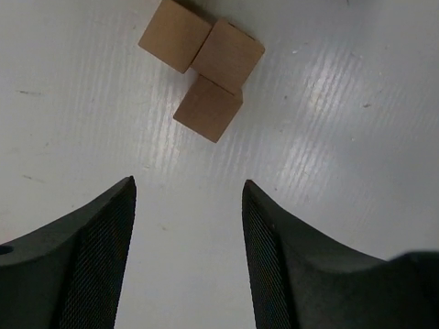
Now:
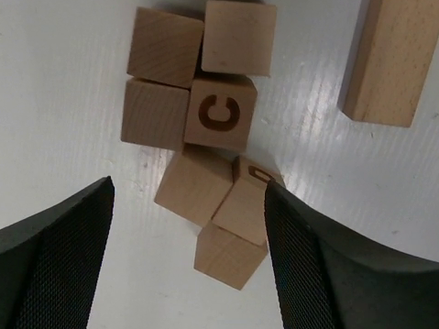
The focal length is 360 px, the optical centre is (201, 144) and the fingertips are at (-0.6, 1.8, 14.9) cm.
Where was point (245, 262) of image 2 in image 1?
[220, 111]
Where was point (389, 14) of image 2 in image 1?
out of view
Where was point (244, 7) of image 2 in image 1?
out of view
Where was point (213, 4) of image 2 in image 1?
out of view
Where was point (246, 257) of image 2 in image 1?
[221, 105]
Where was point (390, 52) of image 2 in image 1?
out of view
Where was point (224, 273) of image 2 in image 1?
[201, 123]
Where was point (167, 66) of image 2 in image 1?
out of view
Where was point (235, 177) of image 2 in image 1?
[214, 20]
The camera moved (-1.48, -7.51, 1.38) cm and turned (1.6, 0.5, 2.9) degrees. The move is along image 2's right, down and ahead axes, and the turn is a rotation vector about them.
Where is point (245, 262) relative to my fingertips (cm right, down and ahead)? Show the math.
In image 1: (220, 111)
Lens distortion: small
With the camera's turn undone = (220, 111) rotated by (-1.6, -0.5, -2.9) degrees = (215, 120)
Disparity in y = 120 - 262 = -142 px
Pixels from centre = 120 - 144 = -24 px
Depth = (focal length × move down - pixels from centre × move ahead) / disparity = (360 × (-7.51) - (-24) × 1.38) / (-142) = (-2703.6 - (-33.12)) / (-142) = -2670.48 / (-142) = 18.8 cm
Right of the camera = (x - centre x) × depth / focal length = (245 - 201) × 18.8 / 360 = 2.3 cm
Down from the camera = (y - centre y) × depth / focal length = (262 - 144) × 18.8 / 360 = 6.2 cm
Offset = (right, down, depth) - fingertips = (2.3, 6.2, 18.8) - (-0.6, 1.8, 14.9) = (2.9, 4.4, 3.9) cm
Between the fingers? no
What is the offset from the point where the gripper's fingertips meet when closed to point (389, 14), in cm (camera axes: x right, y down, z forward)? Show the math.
In image 1: out of view, so can't triangulate
Depth by eye ≈ 15.9 cm
Right of the camera = (x - centre x) × depth / focal length = (389 - 201) × 15.9 / 360 = 8.3 cm
Down from the camera = (y - centre y) × depth / focal length = (14 - 144) × 15.9 / 360 = -5.7 cm
Offset = (right, down, depth) - fingertips = (8.3, -5.7, 15.9) - (-0.6, 1.8, 14.9) = (8.9, -7.5, 1.0) cm
Between the fingers? no
